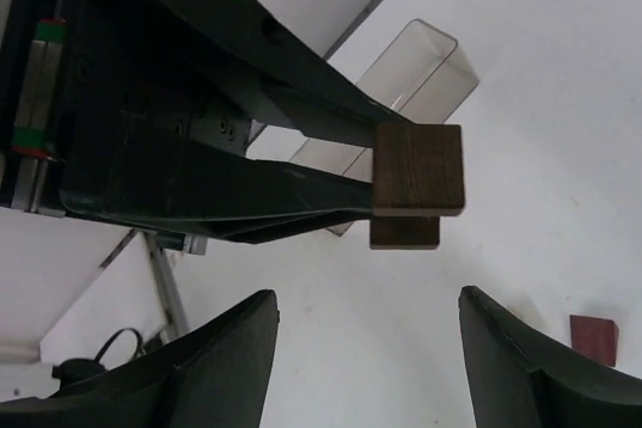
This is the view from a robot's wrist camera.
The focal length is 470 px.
**Question:** What does the dark brown wooden block @ (419, 173) measure across? A rough figure will do.
**Answer:** 0.03 m

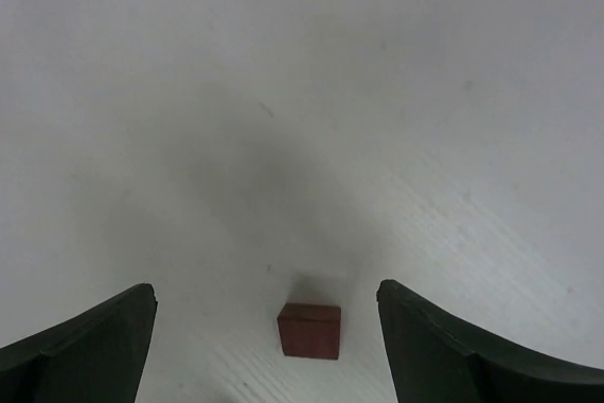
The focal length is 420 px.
**Question:** What does the brown block @ (307, 326) measure across? A rough figure will do.
**Answer:** 0.03 m

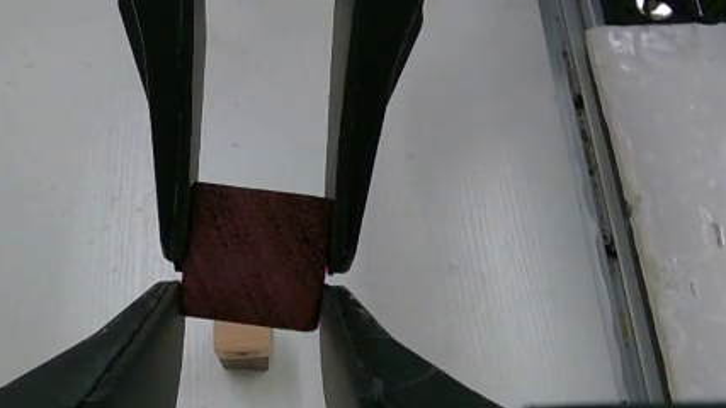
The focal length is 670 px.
**Question:** What does the dark brown block @ (259, 243) measure across? A rough figure will do.
**Answer:** 0.03 m

